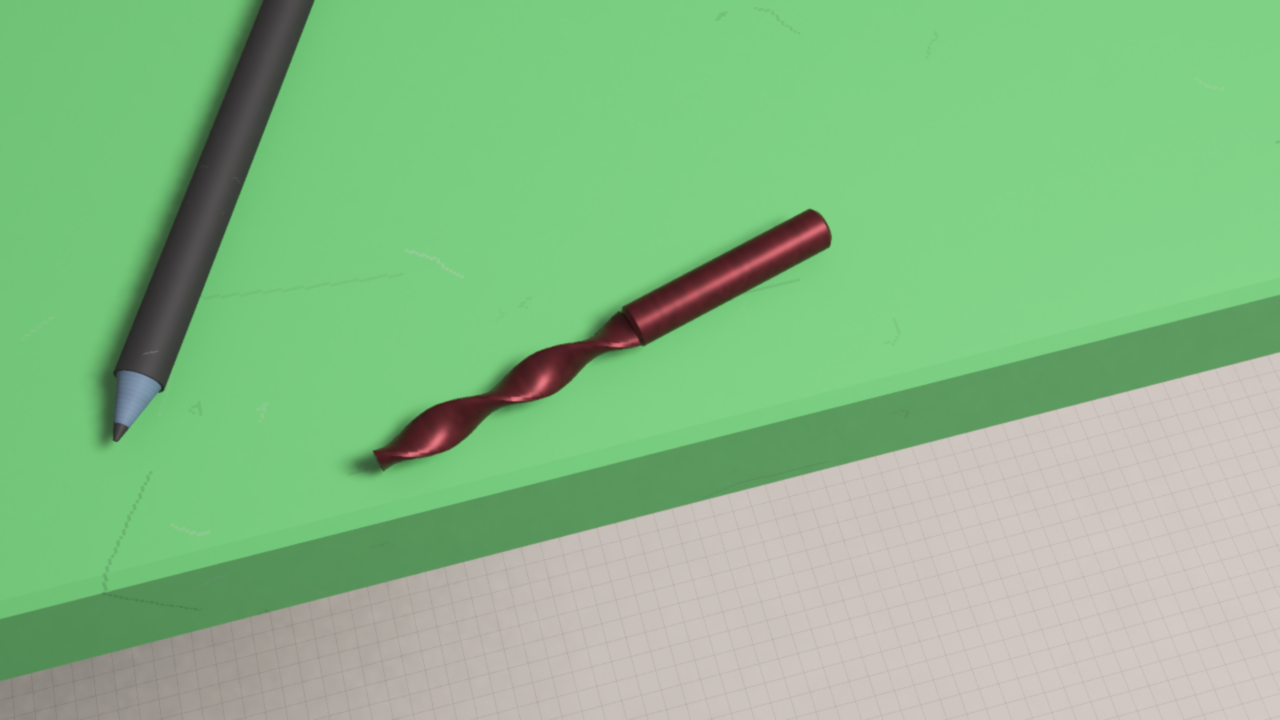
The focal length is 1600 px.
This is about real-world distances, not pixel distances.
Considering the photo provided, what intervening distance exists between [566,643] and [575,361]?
0.817 m

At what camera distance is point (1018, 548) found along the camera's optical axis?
41.62 inches

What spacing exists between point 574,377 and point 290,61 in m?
0.076

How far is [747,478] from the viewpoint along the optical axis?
0.859 ft

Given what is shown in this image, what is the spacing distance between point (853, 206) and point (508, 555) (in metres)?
0.830

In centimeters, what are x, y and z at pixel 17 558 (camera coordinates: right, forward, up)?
(-9.1, 23.4, -2.9)

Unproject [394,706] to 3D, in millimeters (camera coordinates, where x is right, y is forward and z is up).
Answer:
(-157, 1021, -222)

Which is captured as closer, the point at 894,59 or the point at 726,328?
the point at 726,328

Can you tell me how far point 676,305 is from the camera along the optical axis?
9.55 inches

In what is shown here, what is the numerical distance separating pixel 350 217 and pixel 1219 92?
145 mm

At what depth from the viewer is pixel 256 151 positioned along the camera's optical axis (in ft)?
0.856

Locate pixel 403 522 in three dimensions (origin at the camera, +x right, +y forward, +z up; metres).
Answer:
(-0.036, 0.240, -0.024)

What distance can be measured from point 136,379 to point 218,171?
37 mm

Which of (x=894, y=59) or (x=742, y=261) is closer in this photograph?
(x=742, y=261)

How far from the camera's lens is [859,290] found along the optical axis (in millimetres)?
250

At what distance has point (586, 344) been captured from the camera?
24.0 cm

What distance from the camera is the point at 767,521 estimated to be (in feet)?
3.508

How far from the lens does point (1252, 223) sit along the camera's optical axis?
0.254 meters

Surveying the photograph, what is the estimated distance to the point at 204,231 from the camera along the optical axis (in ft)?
0.819

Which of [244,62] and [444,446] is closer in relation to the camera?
[444,446]

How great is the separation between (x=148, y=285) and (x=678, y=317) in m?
0.082
